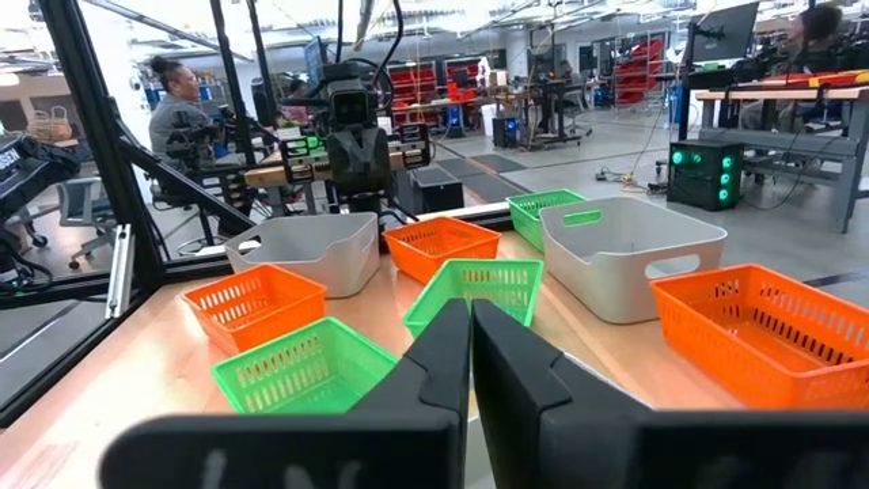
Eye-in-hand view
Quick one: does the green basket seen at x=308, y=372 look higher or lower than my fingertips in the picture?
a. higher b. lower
b.
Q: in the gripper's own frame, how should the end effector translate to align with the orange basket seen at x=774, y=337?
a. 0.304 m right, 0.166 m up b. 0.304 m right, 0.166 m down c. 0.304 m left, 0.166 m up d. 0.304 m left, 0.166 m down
b.
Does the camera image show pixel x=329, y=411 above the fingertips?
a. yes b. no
b.
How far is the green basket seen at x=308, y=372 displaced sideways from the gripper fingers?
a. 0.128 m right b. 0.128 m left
b.
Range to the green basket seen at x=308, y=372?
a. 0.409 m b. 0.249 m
a.
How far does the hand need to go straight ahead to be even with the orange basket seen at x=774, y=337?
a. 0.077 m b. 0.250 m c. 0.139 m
b.
